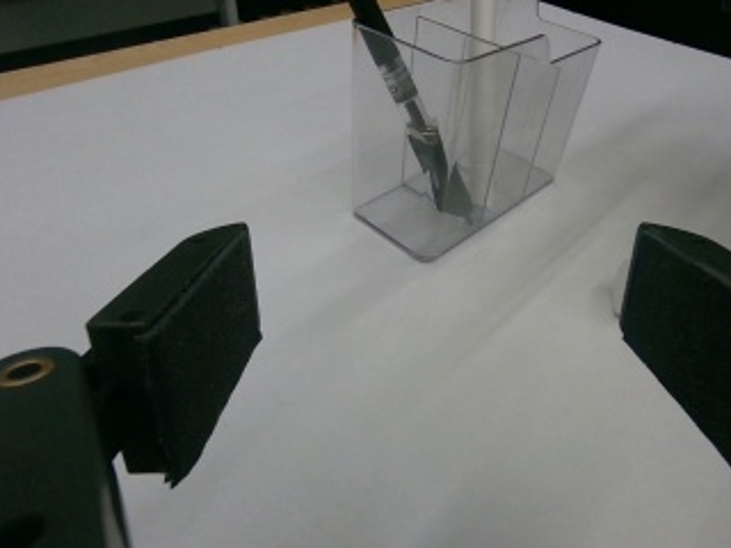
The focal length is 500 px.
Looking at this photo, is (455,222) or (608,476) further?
(455,222)

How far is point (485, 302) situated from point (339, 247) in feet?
0.264

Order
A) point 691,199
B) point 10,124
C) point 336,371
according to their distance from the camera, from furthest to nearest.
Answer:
point 10,124 → point 691,199 → point 336,371

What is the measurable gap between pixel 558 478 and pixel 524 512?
0.019 meters

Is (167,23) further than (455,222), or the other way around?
(167,23)

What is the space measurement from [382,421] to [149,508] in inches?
3.22

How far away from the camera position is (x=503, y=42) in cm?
28.5

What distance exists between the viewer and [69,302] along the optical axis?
23.1cm

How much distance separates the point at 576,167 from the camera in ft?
1.060

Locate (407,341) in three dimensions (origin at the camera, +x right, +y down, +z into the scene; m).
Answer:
(0.019, 0.029, 0.216)

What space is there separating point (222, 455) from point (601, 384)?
0.151m

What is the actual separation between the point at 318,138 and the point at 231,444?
0.731 ft

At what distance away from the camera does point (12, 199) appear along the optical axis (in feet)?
0.937

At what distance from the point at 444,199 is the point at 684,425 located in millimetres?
137

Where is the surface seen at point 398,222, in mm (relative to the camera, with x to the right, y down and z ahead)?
(17, -26, 252)

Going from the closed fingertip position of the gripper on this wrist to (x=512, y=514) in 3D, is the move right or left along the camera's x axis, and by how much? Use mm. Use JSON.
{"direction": "right", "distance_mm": 30}

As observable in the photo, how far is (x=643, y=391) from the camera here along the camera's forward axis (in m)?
0.197

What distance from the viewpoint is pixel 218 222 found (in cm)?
27.5

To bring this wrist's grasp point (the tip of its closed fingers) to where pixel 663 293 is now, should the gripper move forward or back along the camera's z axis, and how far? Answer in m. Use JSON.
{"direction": "back", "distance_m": 0.024}

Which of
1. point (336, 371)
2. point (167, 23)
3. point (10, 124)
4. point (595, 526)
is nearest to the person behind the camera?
point (595, 526)

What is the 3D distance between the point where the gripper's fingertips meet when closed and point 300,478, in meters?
0.101

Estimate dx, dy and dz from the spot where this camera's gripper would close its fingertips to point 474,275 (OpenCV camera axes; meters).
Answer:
(0.036, -0.002, 0.136)

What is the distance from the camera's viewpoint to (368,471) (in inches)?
6.84

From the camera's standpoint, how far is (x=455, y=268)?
250mm

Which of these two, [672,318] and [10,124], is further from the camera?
[10,124]

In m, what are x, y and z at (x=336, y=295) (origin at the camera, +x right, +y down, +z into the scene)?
(-0.013, 0.010, 0.235)

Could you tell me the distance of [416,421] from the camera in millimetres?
188
